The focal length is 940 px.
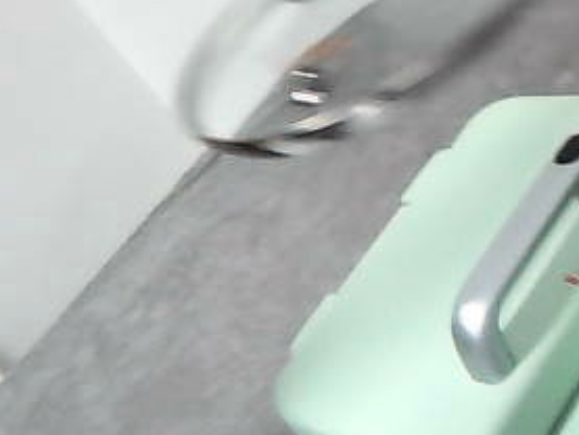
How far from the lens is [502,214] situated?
51.0 cm

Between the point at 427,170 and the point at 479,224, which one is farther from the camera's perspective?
the point at 427,170

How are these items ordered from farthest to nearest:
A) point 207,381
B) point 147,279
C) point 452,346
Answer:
point 147,279 > point 207,381 > point 452,346

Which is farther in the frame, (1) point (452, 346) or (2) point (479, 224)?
(2) point (479, 224)

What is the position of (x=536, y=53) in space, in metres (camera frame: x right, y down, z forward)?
(0.205, -0.137, 0.785)

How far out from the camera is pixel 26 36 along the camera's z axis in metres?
1.608

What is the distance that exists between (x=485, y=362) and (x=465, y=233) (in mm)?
115

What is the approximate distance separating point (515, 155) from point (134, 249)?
525 millimetres

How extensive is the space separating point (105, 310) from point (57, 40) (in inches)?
32.89

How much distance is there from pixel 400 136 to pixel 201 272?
0.706 feet

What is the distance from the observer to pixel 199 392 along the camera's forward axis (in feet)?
2.391

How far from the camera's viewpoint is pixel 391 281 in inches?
20.77

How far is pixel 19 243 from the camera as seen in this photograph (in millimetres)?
1621

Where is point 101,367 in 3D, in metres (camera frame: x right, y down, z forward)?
(-0.165, 0.132, 0.846)

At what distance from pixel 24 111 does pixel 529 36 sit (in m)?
1.017

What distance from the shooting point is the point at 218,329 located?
0.778 metres

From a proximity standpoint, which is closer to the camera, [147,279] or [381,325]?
[381,325]

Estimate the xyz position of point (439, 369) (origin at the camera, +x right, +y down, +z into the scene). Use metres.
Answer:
(0.073, 0.074, 0.454)

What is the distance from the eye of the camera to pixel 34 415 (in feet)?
2.801

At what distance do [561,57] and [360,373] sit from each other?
1.270 feet

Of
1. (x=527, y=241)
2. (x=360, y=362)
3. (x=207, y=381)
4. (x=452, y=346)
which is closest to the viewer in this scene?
(x=527, y=241)

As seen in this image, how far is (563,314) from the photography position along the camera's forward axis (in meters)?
0.431

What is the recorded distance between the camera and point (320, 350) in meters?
0.524
